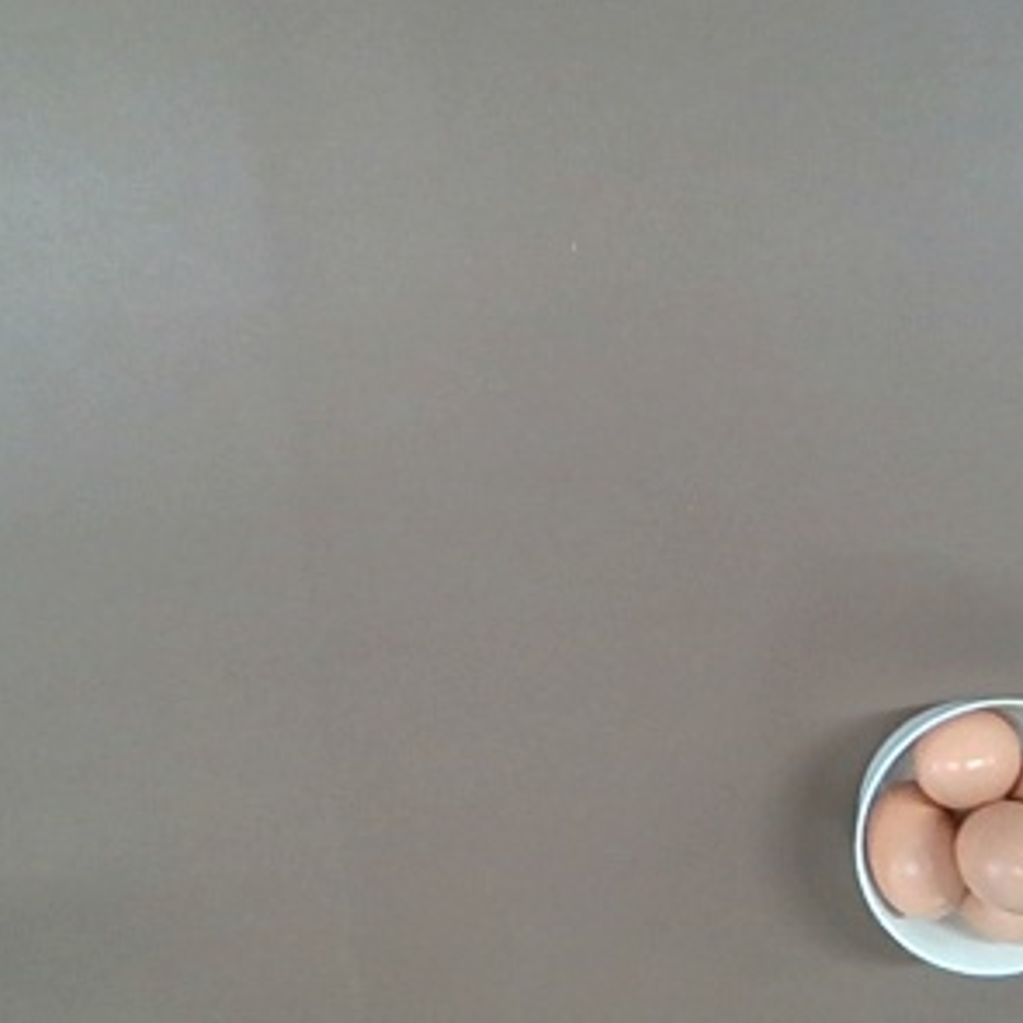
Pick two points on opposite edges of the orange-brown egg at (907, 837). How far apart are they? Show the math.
Real span ≈ 5.4 cm
Edge pixels: (899, 783), (921, 917)
Apparent span = sqrt((921 - 899)^2 + (917 - 783)^2) = 136 px
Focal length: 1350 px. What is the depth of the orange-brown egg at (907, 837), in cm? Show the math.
Distance from the camera = focal length * real span / apparent span = 1350 * 5.4 / 136 = 53.6 cm
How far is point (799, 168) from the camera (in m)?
0.541
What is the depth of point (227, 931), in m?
0.598
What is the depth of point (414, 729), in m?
0.582
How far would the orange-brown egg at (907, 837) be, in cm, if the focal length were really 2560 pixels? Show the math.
Distance from the camera = focal length * real span / apparent span = 2560 * 5.4 / 136 = 101.6 cm
